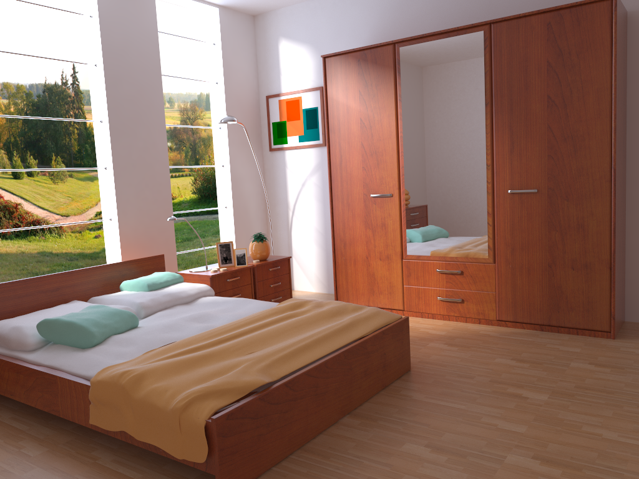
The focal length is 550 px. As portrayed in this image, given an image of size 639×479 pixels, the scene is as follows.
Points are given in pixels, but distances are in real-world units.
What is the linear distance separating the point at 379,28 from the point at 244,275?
225 centimetres

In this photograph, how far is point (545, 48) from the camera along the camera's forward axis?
3344mm

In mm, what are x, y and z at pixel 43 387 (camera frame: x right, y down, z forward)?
(-1218, 651, 2441)

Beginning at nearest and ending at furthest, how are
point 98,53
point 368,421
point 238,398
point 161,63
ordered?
point 238,398
point 368,421
point 98,53
point 161,63

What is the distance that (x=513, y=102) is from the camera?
349cm

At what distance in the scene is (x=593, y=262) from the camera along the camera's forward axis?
10.9ft

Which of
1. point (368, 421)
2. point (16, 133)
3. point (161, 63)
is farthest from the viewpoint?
point (161, 63)

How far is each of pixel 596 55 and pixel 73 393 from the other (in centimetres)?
325

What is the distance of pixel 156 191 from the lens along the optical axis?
4.31 meters

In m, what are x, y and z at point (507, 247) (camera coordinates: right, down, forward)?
(1.23, 0.05, 3.62)

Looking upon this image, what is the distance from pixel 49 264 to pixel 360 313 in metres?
4.10

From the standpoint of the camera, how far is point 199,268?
4122 mm

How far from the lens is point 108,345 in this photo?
2639 mm

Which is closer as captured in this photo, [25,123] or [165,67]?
[25,123]

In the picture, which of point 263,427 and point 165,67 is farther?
point 165,67

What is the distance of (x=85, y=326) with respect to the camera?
2648mm

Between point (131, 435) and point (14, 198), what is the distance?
421 cm

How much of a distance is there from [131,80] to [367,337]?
274 centimetres

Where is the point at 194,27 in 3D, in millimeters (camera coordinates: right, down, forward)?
(-1489, -2521, 6585)

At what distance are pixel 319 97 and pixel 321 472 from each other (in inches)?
139

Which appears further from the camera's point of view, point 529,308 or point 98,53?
point 98,53

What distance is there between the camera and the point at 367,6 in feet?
14.8

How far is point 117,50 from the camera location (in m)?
4.00
